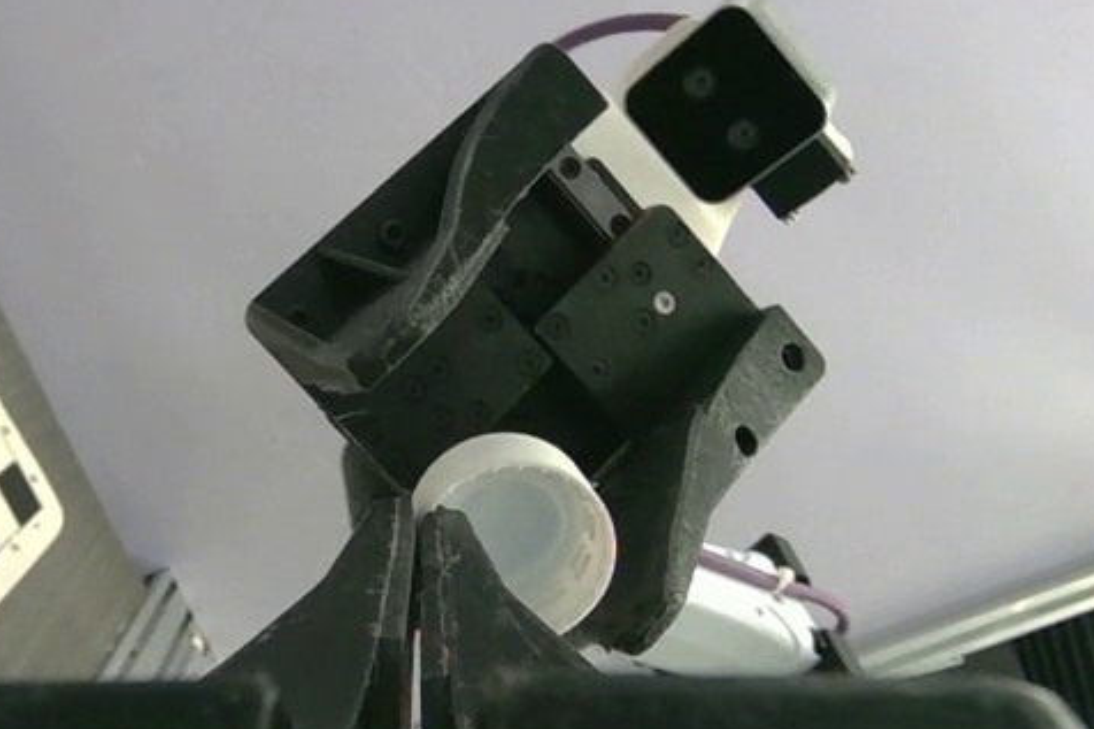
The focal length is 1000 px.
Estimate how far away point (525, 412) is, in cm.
25.5
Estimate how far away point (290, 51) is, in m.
0.708
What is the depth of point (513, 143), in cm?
22.3
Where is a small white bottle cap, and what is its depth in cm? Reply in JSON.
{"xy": [504, 479], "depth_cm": 14.8}
